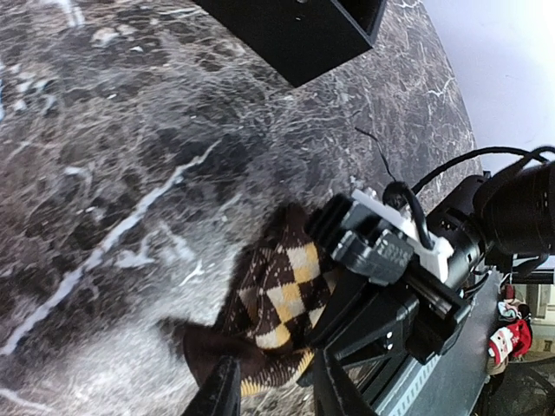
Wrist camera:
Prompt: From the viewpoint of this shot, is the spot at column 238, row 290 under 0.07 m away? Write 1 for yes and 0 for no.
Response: 0

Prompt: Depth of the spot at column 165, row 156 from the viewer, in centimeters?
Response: Roughly 15.8 cm from the viewpoint.

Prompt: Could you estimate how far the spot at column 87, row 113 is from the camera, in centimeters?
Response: Somewhere near 13.2 cm.

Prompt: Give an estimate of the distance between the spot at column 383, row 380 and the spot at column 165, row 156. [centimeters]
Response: About 29.6 cm apart.

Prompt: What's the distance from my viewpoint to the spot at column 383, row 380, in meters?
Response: 0.265 m, roughly.

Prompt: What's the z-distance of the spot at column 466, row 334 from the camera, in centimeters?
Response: Approximately 41.7 cm.

